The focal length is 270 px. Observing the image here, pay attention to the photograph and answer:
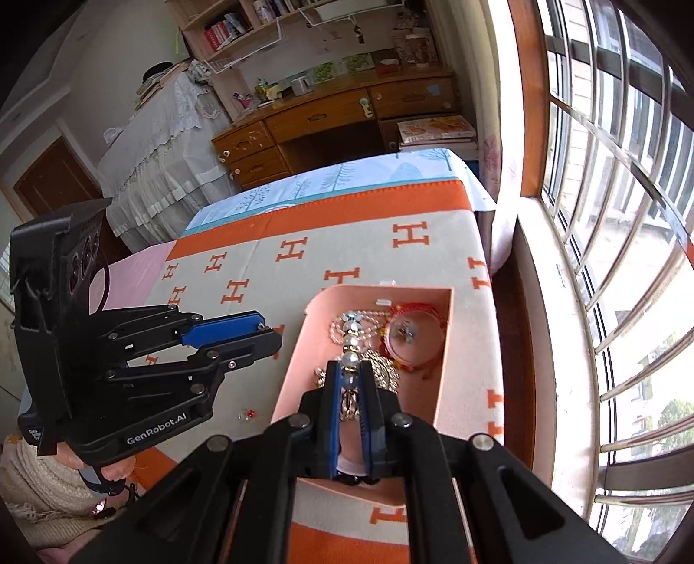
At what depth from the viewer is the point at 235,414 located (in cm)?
26.1

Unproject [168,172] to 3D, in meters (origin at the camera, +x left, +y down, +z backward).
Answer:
(1.045, -0.736, -1.154)

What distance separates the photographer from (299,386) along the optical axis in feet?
0.754

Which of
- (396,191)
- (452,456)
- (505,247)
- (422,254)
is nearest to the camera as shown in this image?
(452,456)

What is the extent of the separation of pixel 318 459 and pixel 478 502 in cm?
4.7

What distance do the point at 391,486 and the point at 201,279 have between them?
44.2 centimetres

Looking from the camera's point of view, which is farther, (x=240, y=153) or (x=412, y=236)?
(x=240, y=153)

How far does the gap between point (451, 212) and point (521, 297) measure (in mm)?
656

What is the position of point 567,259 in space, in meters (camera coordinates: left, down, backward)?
(-0.636, -0.114, -0.569)

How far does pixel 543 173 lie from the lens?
0.644 m

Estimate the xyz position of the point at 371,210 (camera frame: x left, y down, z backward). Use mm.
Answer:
(-34, -131, -378)

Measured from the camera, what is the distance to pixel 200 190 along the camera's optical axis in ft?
4.104

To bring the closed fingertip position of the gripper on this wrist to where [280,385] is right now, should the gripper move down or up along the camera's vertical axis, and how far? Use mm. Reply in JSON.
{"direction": "down", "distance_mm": 56}

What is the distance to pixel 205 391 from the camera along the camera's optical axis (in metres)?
0.106

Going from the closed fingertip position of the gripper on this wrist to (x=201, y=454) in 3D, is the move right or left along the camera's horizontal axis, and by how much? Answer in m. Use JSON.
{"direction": "left", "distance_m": 0.043}

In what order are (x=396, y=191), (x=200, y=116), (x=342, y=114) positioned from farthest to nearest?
1. (x=200, y=116)
2. (x=342, y=114)
3. (x=396, y=191)

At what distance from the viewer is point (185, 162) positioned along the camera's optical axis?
1.094 metres

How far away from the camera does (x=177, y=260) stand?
1.703 ft

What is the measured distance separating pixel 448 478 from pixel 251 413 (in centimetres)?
25.3

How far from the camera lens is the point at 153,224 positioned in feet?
4.867

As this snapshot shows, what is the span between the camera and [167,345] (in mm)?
145

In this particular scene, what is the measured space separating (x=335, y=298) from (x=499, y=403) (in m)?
0.183

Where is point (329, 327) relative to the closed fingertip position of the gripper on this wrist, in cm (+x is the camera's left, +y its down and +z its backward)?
(2.0, -0.6, -15.0)

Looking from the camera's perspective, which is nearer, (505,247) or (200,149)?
(505,247)

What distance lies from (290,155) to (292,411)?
4.139 feet

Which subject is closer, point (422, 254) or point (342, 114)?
point (422, 254)

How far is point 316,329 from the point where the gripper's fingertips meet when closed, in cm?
13.3
